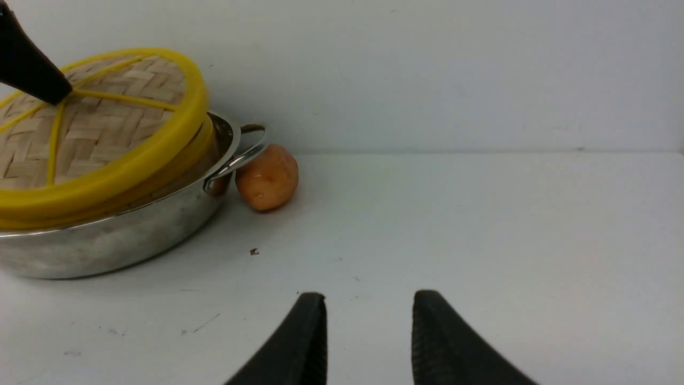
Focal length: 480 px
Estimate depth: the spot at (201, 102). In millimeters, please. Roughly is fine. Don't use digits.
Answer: Four hundred twenty-one millimetres.
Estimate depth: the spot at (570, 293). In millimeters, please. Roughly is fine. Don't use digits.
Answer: Three hundred forty millimetres.
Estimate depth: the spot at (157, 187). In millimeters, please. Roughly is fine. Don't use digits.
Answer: Three hundred seventy-nine millimetres.
